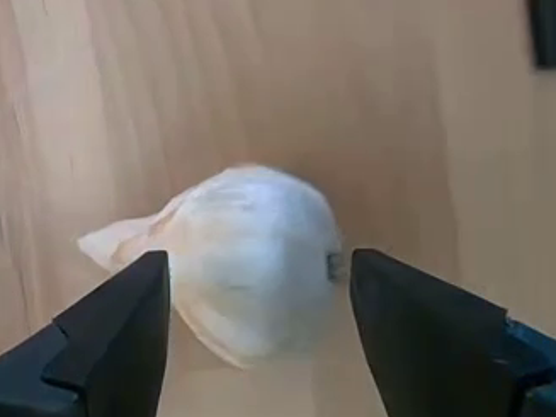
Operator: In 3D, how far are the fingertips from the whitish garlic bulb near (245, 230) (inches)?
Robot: 0.6 in
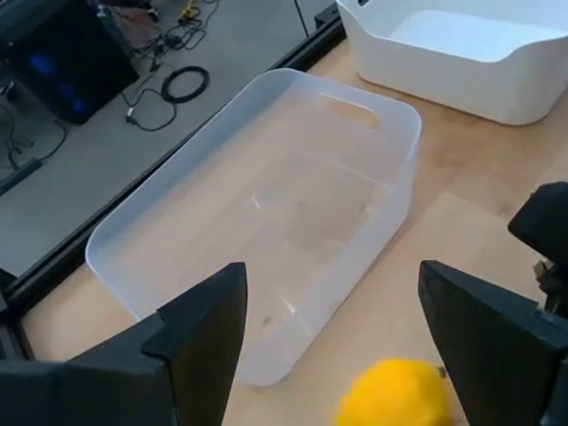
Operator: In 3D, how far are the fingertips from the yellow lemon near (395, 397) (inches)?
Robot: 4.2 in
